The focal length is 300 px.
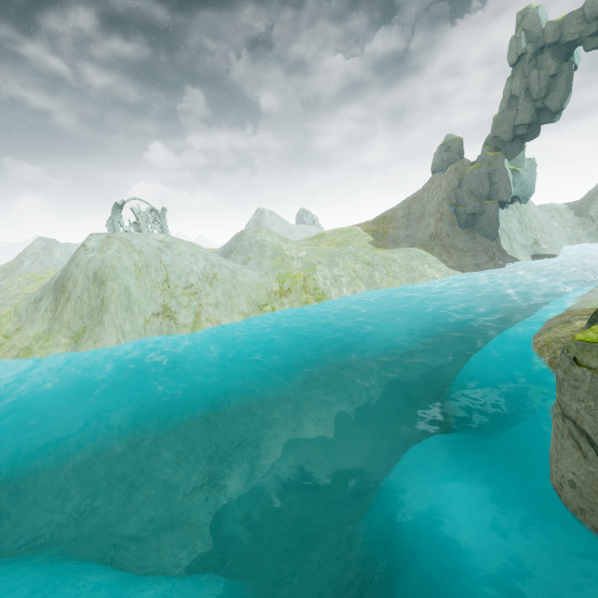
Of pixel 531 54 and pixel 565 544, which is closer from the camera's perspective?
pixel 565 544

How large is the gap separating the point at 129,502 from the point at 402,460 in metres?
14.9

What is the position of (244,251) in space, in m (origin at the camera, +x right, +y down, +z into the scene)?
(-6.55, -5.66, 35.84)

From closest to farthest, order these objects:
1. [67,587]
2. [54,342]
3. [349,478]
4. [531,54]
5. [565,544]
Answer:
[565,544]
[67,587]
[349,478]
[54,342]
[531,54]

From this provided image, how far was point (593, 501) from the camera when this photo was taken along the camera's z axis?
6492 mm

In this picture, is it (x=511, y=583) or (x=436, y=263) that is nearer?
(x=511, y=583)

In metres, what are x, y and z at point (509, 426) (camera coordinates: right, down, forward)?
(8.75, 5.30, 12.42)

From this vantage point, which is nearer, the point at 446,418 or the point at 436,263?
the point at 446,418

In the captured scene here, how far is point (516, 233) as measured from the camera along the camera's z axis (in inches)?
1670

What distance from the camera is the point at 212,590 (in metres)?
9.42

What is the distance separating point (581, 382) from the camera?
665cm

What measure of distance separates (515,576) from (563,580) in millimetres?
1018

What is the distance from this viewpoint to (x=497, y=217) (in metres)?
39.3

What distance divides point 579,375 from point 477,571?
5.05 meters

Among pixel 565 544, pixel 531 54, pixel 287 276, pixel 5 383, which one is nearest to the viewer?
pixel 565 544

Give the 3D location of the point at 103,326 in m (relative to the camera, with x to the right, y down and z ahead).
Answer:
(-15.32, 2.16, 23.41)

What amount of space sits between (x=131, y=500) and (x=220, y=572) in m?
6.52

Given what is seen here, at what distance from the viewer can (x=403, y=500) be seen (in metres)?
11.0

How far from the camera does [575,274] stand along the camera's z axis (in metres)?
40.6

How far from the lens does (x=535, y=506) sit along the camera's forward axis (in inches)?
322

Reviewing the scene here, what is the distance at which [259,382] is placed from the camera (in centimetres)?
2223

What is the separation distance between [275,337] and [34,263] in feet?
210

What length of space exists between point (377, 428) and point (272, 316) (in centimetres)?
1291
